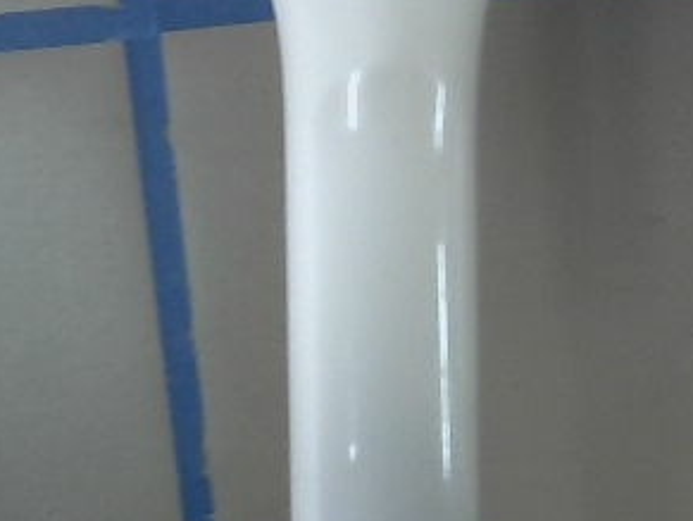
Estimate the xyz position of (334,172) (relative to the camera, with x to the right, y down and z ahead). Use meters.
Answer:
(-0.001, -0.011, 0.134)

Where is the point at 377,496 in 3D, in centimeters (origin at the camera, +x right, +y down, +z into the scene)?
(0.4, 2.9, 13.8)

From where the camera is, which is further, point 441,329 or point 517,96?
point 517,96

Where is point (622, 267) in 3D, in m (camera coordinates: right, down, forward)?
(0.079, 0.002, 0.319)

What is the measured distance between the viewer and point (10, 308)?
1.007 feet

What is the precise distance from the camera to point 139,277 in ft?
1.01

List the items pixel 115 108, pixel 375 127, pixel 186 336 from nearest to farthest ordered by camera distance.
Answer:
pixel 375 127, pixel 115 108, pixel 186 336

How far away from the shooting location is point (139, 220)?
302 millimetres

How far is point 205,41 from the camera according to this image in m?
0.29

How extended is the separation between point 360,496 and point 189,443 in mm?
195

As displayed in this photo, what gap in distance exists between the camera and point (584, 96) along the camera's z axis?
11.87 inches

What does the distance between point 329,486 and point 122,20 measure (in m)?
0.18

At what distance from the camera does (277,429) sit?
12.87 inches

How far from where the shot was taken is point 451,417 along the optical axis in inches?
5.48

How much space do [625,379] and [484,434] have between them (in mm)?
44

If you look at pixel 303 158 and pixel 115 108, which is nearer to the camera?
pixel 303 158

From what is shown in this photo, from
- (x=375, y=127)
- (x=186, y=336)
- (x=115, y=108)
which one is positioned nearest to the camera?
(x=375, y=127)

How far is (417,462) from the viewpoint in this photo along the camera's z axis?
13.8 cm

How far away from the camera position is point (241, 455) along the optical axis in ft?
1.08

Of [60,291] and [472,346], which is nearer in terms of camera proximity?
[472,346]

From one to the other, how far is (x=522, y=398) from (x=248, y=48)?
13.1 centimetres

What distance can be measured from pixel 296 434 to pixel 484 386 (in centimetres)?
19.2

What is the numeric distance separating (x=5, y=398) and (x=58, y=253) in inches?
1.86
